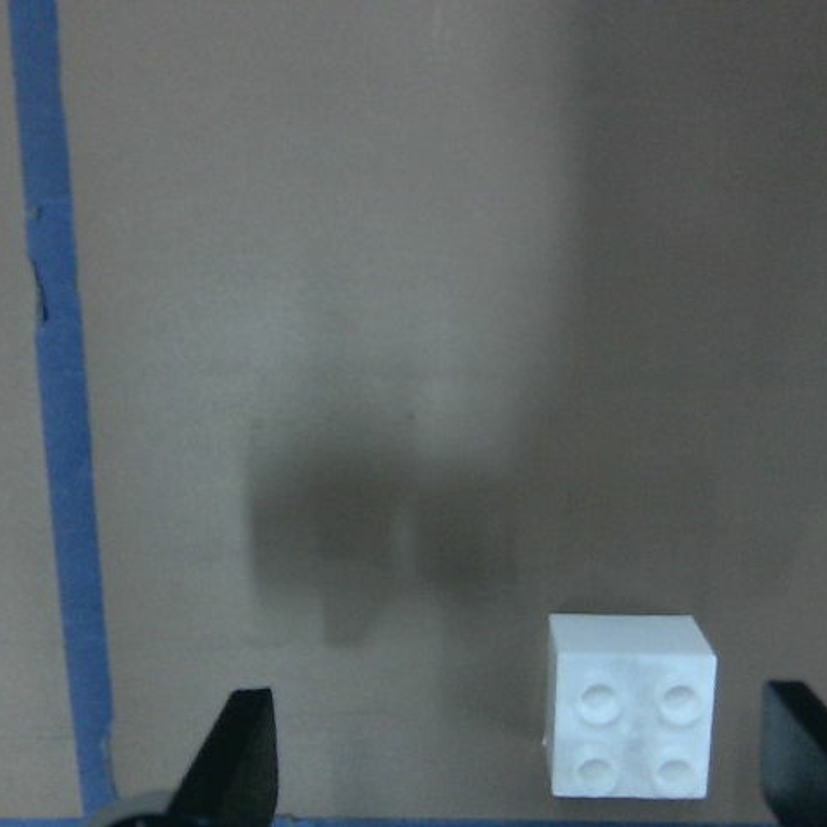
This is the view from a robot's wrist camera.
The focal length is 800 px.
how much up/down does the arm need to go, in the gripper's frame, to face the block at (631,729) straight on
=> Move 0.2 inches down.
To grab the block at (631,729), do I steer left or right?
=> The block at (631,729)? right.
